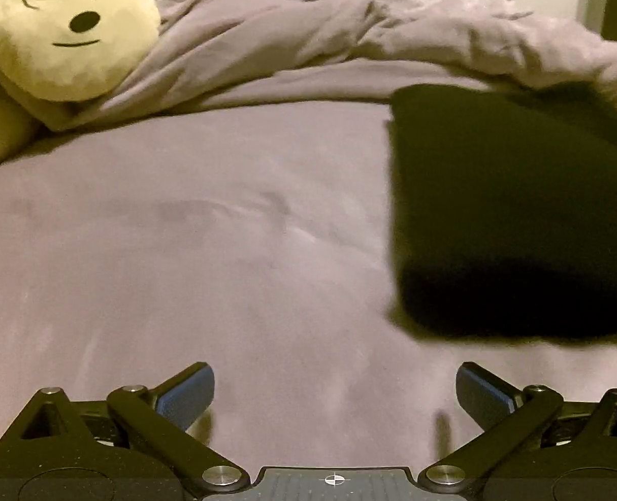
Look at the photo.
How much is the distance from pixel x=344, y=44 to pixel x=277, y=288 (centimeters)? 44.0 cm
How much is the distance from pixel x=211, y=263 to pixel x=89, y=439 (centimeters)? 18.0 cm
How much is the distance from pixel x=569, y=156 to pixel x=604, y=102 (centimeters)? 16.8 cm
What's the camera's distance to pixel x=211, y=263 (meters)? 0.240 m
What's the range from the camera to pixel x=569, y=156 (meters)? 0.210 m
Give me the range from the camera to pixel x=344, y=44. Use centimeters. 50.5 cm
